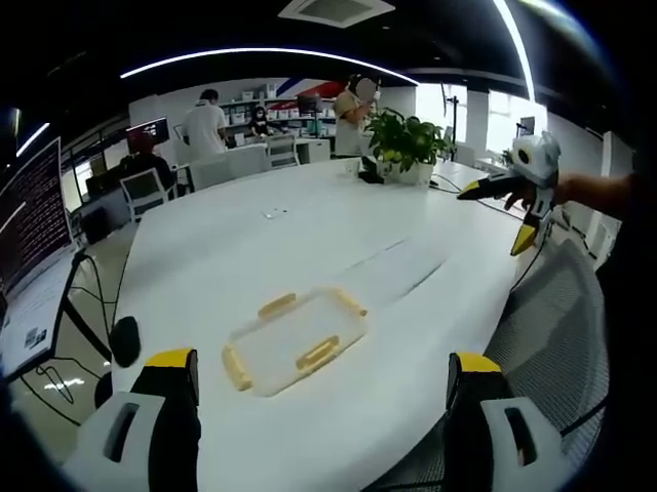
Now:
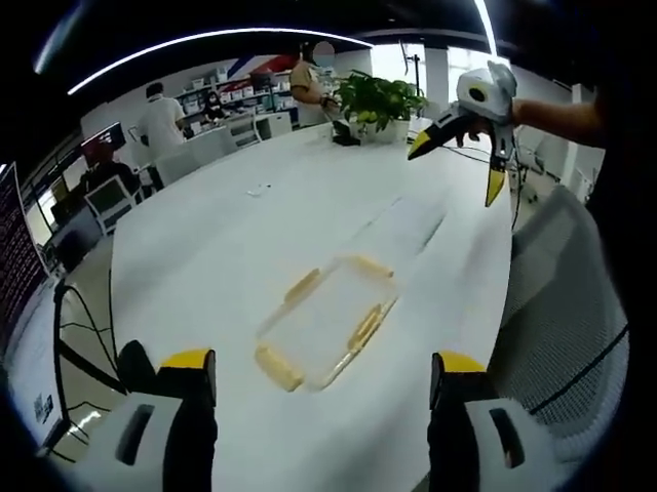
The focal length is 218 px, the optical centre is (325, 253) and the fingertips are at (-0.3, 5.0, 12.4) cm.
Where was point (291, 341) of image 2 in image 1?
[254, 350]
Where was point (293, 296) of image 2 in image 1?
[266, 313]
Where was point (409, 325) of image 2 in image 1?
[364, 362]
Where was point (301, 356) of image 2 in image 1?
[257, 364]
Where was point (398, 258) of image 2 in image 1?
[377, 299]
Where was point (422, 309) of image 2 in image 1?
[383, 350]
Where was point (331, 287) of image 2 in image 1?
[305, 313]
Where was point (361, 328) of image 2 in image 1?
[312, 353]
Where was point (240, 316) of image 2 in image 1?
[222, 319]
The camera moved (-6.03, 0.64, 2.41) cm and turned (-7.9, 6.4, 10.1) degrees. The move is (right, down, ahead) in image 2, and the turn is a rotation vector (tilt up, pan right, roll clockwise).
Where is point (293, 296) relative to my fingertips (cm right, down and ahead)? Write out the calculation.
In image 1: (266, 313)
Lens distortion: small
Corrected for the turn = (266, 313) rotated by (7.9, -6.4, -10.1) degrees = (250, 295)
Shift in x = 250 − 293 = -43 px
Pixels from centre = 250 − 325 = -75 px
Depth = (focal length × move right − pixels from centre × move ahead) ÷ shift = (218 × (-6.03) − (-75) × 2.41) ÷ (-43) = (-1314.54 − (-180.75)) ÷ (-43) = -1133.79 ÷ (-43) = 26.4 cm
Right of the camera ≈ -4.0 cm
Down from the camera ≈ 5.4 cm
Offset = (right, down, depth) − fingertips = (-4.0, 5.4, 26.4) − (-0.3, 5.0, 12.4) = (-3.7, 0.4, 14.0) cm
Would closing now pinch that exact spot? no
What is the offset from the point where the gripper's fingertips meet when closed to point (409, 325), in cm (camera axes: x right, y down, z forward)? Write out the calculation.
In image 1: (364, 362)
Lens distortion: small
Corrected for the turn = (364, 362) rotated by (7.9, -6.4, -10.1) degrees = (353, 320)
Shift in x = 353 − 409 = -56 px
Pixels from centre = 353 − 325 = 28 px
Depth = (focal length × move right − pixels from centre × move ahead) ÷ shift = (218 × (-6.03) − 28 × 2.41) ÷ (-56) = (-1314.54 − 67.48) ÷ (-56) = -1382.02 ÷ (-56) = 24.7 cm
Right of the camera ≈ 10.3 cm
Down from the camera ≈ 9.0 cm
Offset = (right, down, depth) − fingertips = (10.3, 9.0, 24.7) − (-0.3, 5.0, 12.4) = (10.6, 4.0, 12.3) cm
Would closing now pinch that exact spot? no
